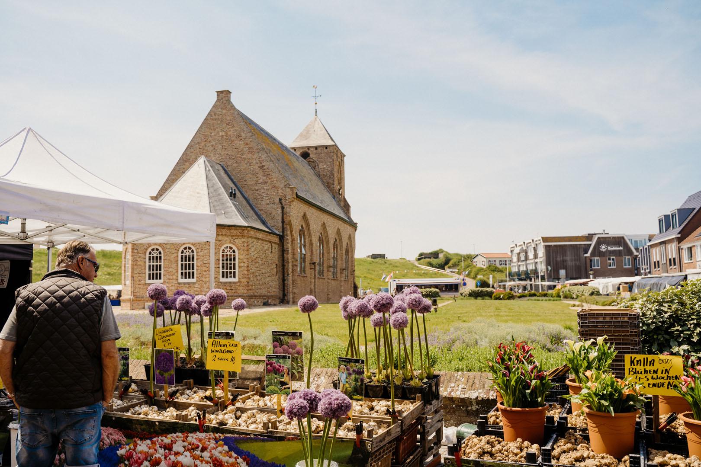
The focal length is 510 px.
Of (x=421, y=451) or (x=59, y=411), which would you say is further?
(x=421, y=451)

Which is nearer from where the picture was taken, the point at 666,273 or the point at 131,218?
the point at 131,218

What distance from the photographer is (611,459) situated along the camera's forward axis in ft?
11.0

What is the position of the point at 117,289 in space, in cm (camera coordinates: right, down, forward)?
(-1931, 462, 4238)

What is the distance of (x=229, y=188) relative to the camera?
31.4 metres

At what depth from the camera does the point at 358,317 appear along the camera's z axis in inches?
193

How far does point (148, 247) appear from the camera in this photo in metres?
28.1

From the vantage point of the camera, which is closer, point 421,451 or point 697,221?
point 421,451

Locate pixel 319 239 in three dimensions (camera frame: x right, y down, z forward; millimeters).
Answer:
(-2460, 499, 40594)

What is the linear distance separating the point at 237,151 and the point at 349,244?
63.7ft

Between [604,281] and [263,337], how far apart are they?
172 ft

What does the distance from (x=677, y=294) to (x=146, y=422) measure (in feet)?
19.7

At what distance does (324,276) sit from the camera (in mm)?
41719

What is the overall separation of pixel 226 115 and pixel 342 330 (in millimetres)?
22755

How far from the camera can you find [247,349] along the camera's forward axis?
10688 millimetres

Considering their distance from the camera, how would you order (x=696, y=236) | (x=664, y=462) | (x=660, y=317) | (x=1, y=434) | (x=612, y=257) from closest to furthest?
(x=664, y=462) → (x=1, y=434) → (x=660, y=317) → (x=696, y=236) → (x=612, y=257)

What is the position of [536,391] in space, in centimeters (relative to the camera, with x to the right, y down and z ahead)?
(144, 123, 396)

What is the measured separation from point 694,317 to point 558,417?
281cm

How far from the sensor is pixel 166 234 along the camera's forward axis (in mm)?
6695

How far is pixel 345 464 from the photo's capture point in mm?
3604

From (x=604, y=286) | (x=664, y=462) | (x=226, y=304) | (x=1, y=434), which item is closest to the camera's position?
(x=664, y=462)

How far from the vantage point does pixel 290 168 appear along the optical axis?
3844 cm

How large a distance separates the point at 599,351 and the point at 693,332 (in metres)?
2.47
